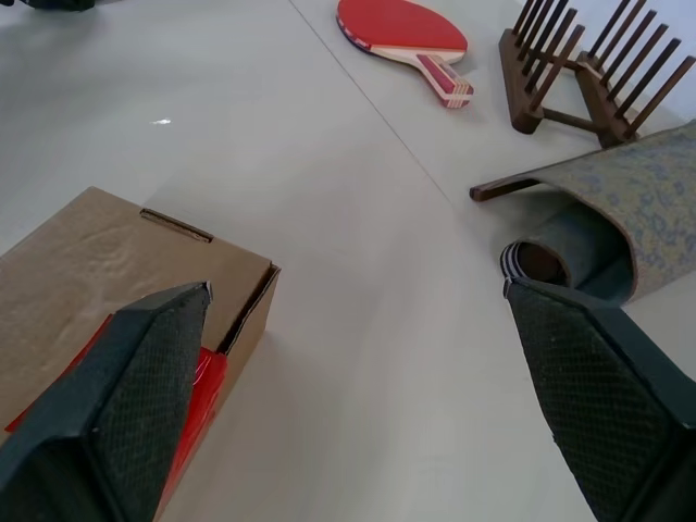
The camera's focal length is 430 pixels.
How far into the scene is point 552,183, counting from the camera? A rough figure will do. Say it as you would aloud.
Answer: twenty-nine centimetres
How far into the scene is point 538,47, counting from the camera? A rough figure will do. Say it as you would aloud.
Answer: forty-six centimetres
How far into the scene is point 588,480, counting from the camera? A rough figure will do. Say it as you would aloud.
Answer: seven centimetres
How far into the scene is point 588,96, counting from the camera? A rough figure will do. Say it as you would aloud.
Answer: forty-six centimetres
How far into the scene is point 654,187, counting from the camera? A rough figure will do. Say it as you would aloud.
Answer: twenty-seven centimetres
How far into the scene is point 669,457, counting from the camera? A rough figure will do. Say it as you would aloud.
Answer: six centimetres
Depth reading at point 328,53? A rough figure will do. Say it as you would aloud.
Answer: forty-three centimetres
